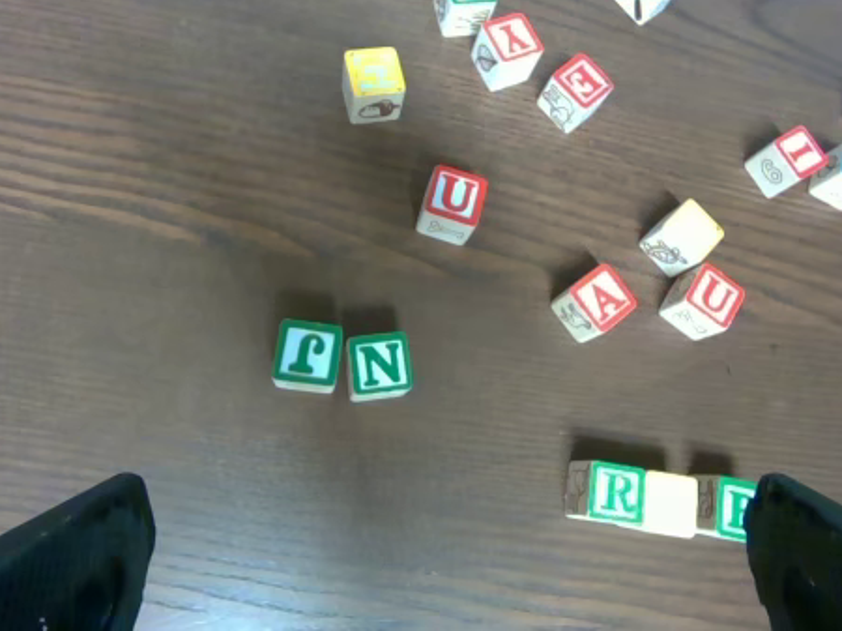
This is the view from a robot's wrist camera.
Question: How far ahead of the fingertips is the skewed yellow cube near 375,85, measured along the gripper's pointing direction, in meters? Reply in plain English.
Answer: Looking down the gripper's axis, the fingertips are behind the skewed yellow cube near 375,85 by 0.287 m.

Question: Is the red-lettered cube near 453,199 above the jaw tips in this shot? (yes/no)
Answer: Yes.

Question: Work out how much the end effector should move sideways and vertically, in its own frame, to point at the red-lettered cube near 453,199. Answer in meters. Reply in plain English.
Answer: The sideways and vertical offset from the gripper's axis to the red-lettered cube near 453,199 is 0.005 m right and 0.027 m down.

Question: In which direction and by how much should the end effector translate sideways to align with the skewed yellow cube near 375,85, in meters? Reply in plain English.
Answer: The lateral move that lines the hand up with the skewed yellow cube near 375,85 is 0.039 m left.

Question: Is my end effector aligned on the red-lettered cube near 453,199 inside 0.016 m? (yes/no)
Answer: No

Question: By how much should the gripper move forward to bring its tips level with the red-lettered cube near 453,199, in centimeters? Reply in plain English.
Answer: The approach depth from the fingertips to the red-lettered cube near 453,199 is about 24.9 cm.

